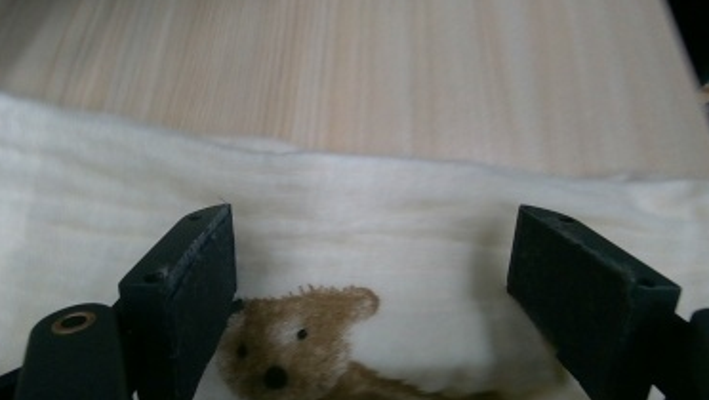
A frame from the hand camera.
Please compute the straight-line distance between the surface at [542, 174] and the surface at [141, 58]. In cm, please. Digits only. 14.1
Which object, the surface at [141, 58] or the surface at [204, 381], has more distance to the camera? surface at [141, 58]
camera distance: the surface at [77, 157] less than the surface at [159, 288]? No.
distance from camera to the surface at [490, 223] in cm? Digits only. 12.6
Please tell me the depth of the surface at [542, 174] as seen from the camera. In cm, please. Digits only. 13.5
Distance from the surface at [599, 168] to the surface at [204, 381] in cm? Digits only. 13.2
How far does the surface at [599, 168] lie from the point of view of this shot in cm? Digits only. 13.8
